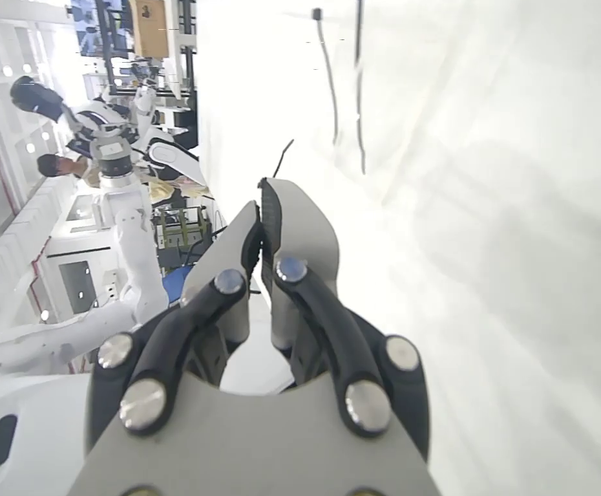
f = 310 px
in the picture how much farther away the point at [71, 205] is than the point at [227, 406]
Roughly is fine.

201 inches

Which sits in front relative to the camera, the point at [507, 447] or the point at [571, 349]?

the point at [571, 349]

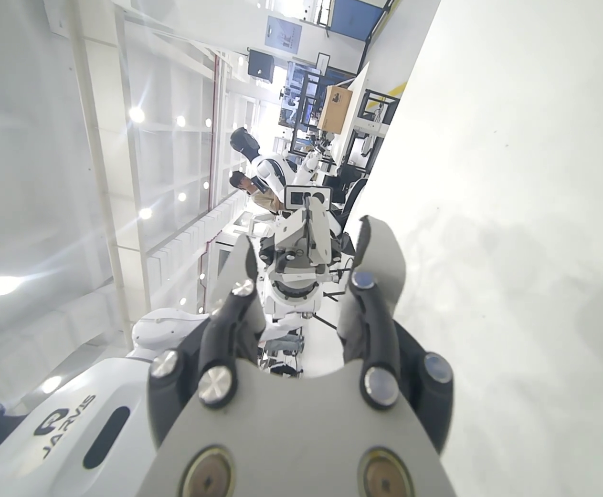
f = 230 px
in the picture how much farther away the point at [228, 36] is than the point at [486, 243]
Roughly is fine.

148 inches

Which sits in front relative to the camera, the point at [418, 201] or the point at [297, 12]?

the point at [418, 201]

